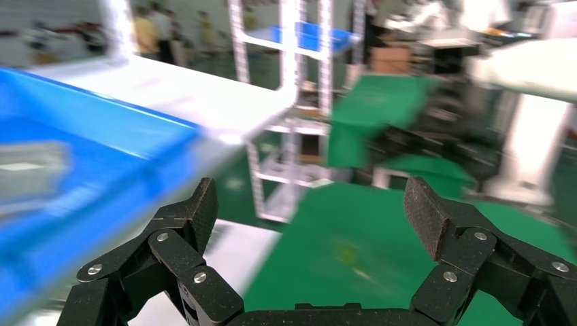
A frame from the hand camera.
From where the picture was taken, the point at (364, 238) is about 0.671 metres away.
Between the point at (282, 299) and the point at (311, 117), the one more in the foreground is the point at (282, 299).
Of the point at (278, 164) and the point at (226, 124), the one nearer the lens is the point at (226, 124).
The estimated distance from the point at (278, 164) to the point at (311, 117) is 0.463 metres.
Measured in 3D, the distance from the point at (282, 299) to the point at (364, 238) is 0.242 metres.
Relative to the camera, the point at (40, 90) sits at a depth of 0.429 metres.
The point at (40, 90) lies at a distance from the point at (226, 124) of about 0.274 metres.
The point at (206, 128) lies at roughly 0.527 metres from the camera.
